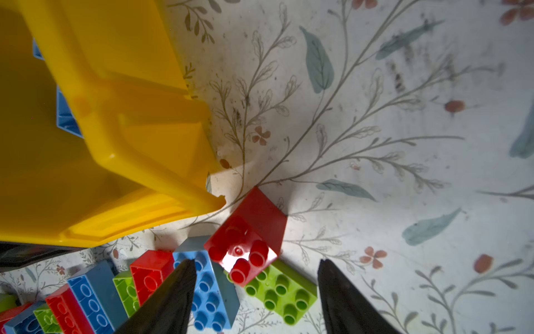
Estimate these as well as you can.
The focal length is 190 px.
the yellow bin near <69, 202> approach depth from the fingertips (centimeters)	5
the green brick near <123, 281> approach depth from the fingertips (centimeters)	5
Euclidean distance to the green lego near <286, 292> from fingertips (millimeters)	48
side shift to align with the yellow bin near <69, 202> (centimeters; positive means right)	-14
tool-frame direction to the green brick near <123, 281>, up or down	down
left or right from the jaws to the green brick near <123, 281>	left
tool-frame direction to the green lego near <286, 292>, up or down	down
